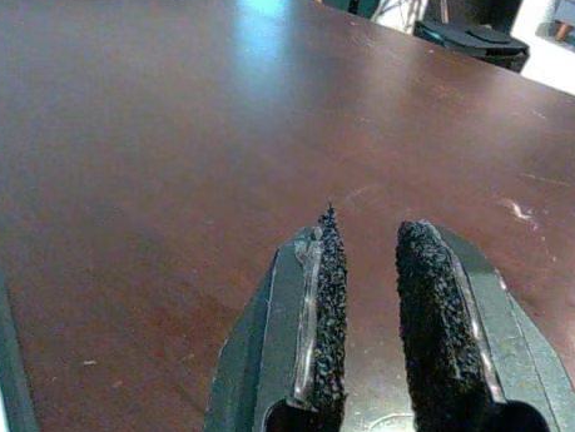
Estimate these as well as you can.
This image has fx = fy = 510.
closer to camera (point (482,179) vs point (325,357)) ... point (325,357)
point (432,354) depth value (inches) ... 3.1
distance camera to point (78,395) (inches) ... 7.4
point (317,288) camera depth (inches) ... 3.3
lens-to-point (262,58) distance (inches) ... 19.0
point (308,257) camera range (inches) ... 3.5
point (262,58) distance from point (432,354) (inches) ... 17.4
